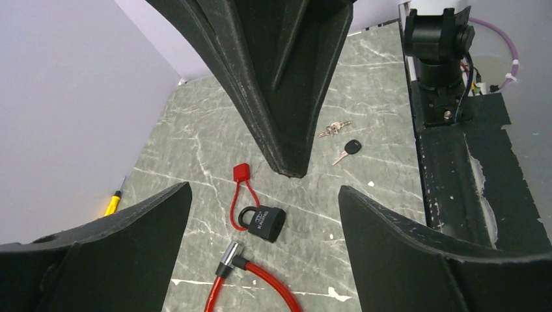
If you edit the photo so the padlock and the key at (353,145) trade places, would the padlock then be on the right or left of the key at (353,145)? right
If a banner gradually covered the image from the bottom up, which of the key at (353,145) or the padlock would be hidden first? the padlock
Trimming the picture from its left side, which would disappear sooner: the key at (353,145) or the padlock? the padlock
In a coordinate system for this image where y increases upward, would the padlock get a higher y value than the key at (353,145)? no
